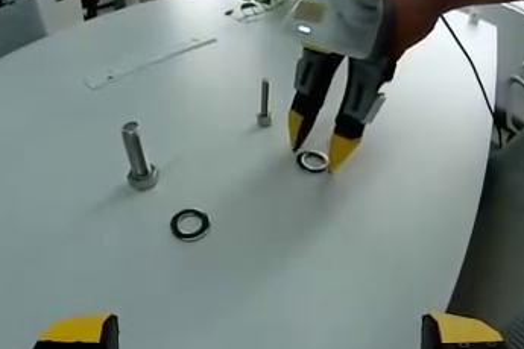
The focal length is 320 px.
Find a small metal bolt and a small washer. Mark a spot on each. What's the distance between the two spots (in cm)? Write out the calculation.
Small metal bolt: pixel (265, 119), depth ~ 38.8 cm
Small washer: pixel (193, 234), depth ~ 26.5 cm
Gap in the image plane ~ 13.6 cm
Depth gap = 38.8 - 26.5 = 12.3 cm
Straight-line distance = sqrt(gap in the image plane**2 + depth gap**2) = sqrt(13.6**2 + 12.3**2) = 18.3 cm
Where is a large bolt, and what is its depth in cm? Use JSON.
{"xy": [143, 176], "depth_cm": 30.2}
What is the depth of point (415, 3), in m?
0.233
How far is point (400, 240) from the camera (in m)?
0.267
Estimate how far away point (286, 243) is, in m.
0.264
